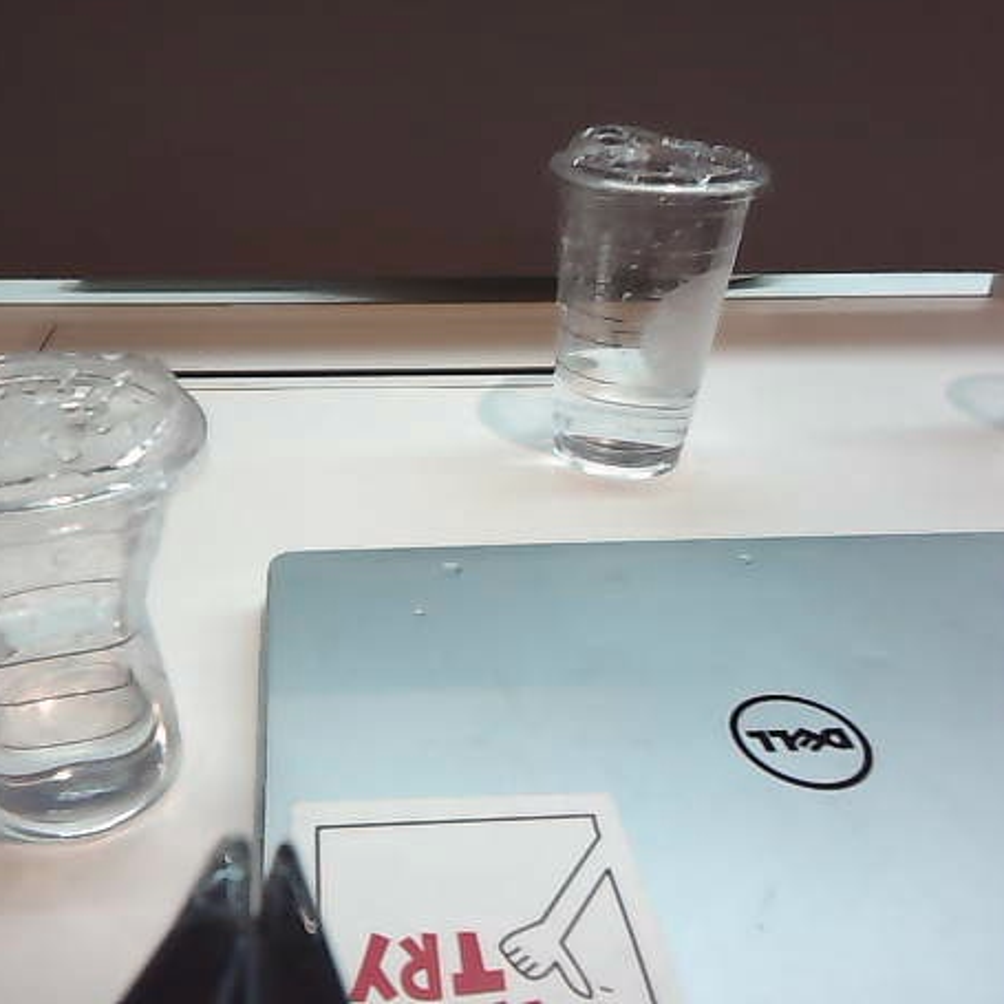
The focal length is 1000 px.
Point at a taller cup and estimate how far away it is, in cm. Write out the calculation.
Pixel: (645, 301)
Edge pixels: (597, 473), (666, 136)
Span in the image = √((666 - 597)² + (473 - 136)²) = 344 px
Physical span ≈ 16.1 cm
Depth = focal length · physical span / span in the image = 1000 · 16.1 / 344 = 46.8 cm
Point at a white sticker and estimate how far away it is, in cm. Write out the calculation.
Pixel: (482, 905)
Edge pixels: (316, 899), (641, 899)
Span in the image = 641 - 316 = 325 px
Physical span ≈ 8.2 cm
Depth = focal length · physical span / span in the image = 1000 · 8.2 / 325 = 25.2 cm
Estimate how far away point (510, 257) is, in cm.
71.0
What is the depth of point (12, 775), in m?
0.285
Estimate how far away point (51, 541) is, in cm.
23.9
